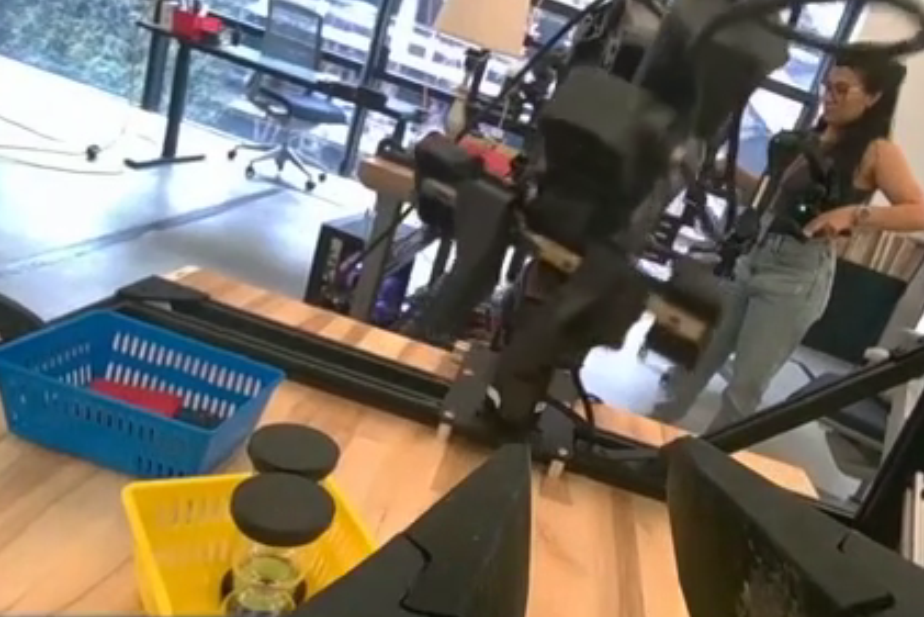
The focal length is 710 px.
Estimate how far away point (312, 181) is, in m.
4.437
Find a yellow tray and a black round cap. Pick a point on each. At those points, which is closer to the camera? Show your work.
Yellow tray: pixel (189, 536), depth ≈ 38.7 cm
Black round cap: pixel (282, 503), depth ≈ 32.4 cm
Depths: 32.4 < 38.7
Closer to the camera: black round cap
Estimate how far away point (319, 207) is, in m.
4.286
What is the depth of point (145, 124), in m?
4.385
